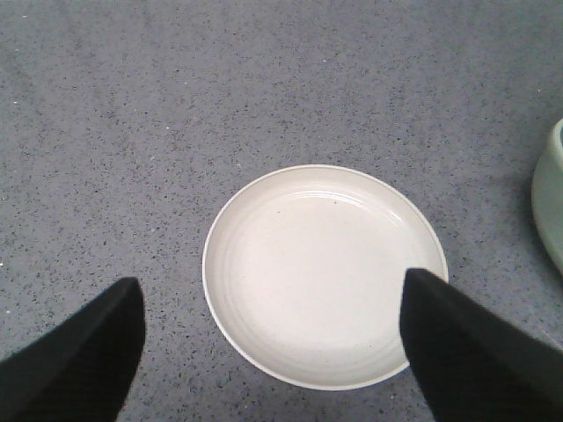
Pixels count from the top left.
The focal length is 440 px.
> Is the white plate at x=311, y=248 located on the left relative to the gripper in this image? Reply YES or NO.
NO
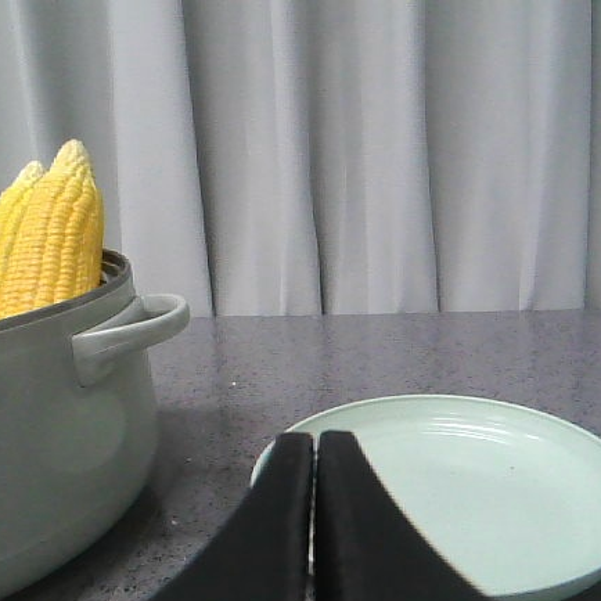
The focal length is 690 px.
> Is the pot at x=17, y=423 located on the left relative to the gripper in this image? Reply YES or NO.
YES
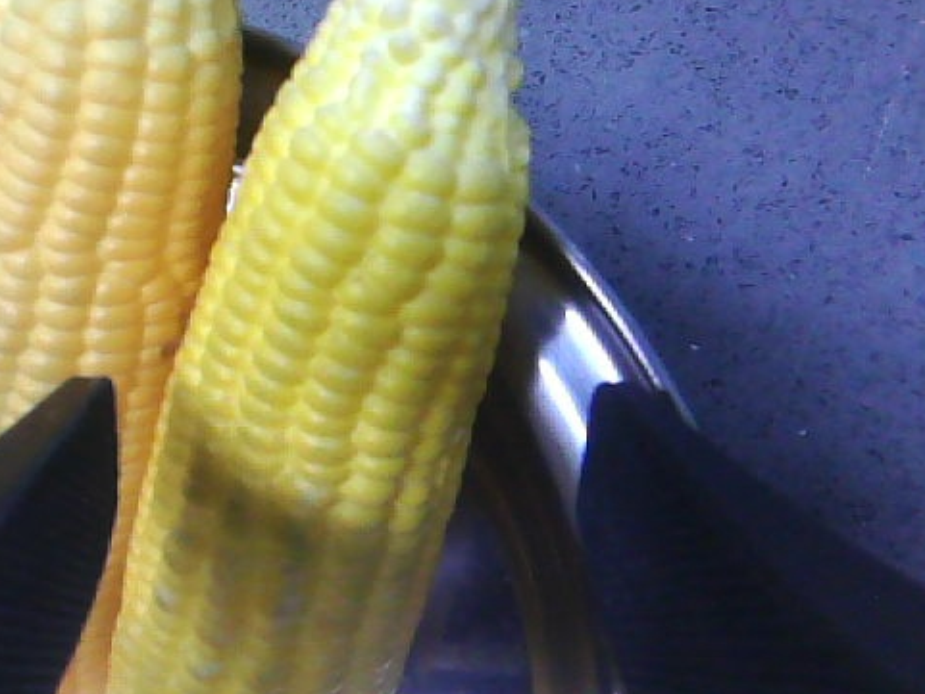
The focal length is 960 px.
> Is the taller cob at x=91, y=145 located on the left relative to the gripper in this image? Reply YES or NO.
YES
